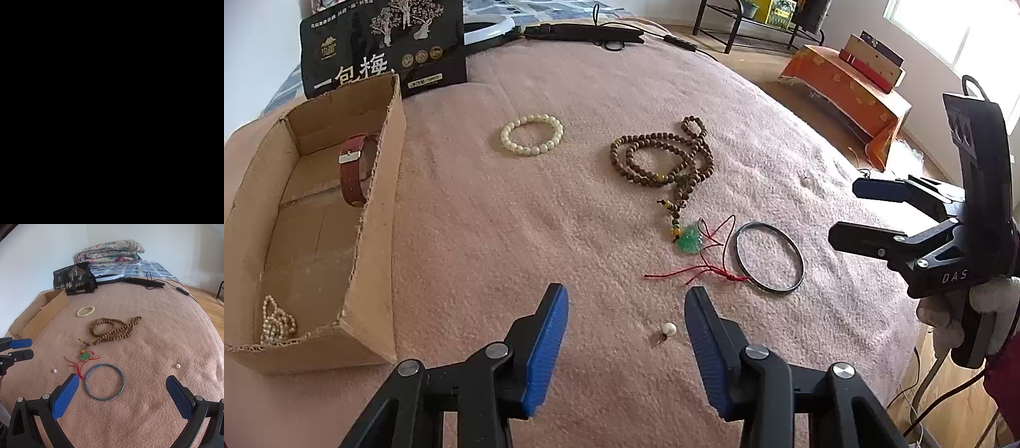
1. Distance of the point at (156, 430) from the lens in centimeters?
~10.0 cm
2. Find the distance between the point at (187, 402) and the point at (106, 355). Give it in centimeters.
~17.1 cm
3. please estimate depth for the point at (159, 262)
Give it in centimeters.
~118.4 cm
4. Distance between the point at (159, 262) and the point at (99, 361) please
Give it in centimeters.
~168.3 cm
